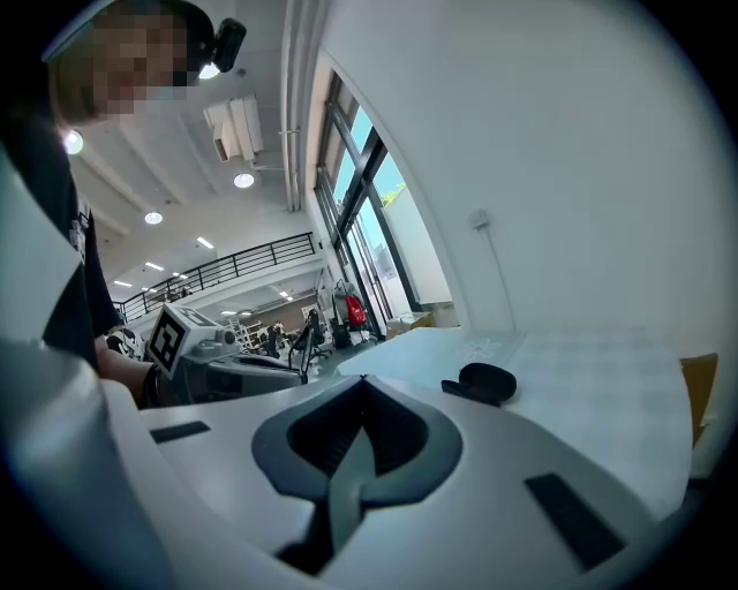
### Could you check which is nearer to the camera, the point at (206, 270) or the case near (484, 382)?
case near (484, 382)

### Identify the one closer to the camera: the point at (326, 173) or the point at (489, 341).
point at (489, 341)

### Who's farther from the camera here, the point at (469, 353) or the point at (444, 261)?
point at (444, 261)

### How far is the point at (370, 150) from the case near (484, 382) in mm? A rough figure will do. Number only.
2250

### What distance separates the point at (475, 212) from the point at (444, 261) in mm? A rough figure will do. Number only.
374

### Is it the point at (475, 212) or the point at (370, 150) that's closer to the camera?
point at (475, 212)

